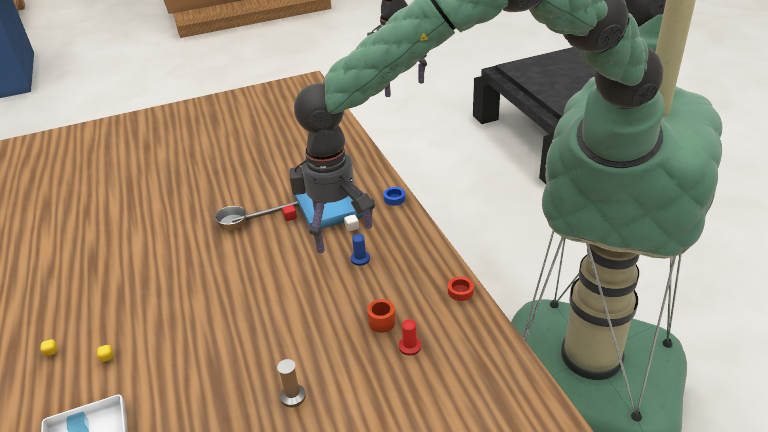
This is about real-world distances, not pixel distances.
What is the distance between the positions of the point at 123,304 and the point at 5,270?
328 millimetres

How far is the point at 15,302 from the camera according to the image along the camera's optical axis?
1.372 metres

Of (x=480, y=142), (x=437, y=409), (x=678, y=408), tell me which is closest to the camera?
(x=437, y=409)

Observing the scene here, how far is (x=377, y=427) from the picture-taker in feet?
3.557

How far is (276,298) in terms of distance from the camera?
1.338 m

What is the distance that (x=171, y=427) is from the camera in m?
1.107

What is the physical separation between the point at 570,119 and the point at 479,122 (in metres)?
1.992

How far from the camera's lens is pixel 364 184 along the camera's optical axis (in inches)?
64.62

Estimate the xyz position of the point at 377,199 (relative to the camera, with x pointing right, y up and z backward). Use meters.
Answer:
(-0.016, 0.040, -1.588)

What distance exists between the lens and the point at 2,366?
1235 mm

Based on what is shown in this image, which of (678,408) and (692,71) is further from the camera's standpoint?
(692,71)

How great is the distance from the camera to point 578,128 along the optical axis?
136.0 centimetres

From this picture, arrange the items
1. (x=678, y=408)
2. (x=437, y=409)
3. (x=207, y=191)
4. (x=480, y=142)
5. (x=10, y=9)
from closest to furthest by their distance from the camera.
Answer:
1. (x=437, y=409)
2. (x=207, y=191)
3. (x=678, y=408)
4. (x=480, y=142)
5. (x=10, y=9)

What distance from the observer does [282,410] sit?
1.121 meters

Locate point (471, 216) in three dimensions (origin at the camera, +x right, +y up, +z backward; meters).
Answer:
(0.370, -0.002, -2.775)

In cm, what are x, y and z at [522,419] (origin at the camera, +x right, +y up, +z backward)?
(22.8, -33.5, -108.1)

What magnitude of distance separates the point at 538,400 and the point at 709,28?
12.626ft

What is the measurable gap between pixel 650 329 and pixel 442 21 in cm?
141.8

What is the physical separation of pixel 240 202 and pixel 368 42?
30.22 inches

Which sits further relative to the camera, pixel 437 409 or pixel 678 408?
pixel 678 408

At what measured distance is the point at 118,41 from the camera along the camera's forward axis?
454.3cm

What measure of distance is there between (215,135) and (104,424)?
3.149 feet

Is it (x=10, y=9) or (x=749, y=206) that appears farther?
(x=10, y=9)
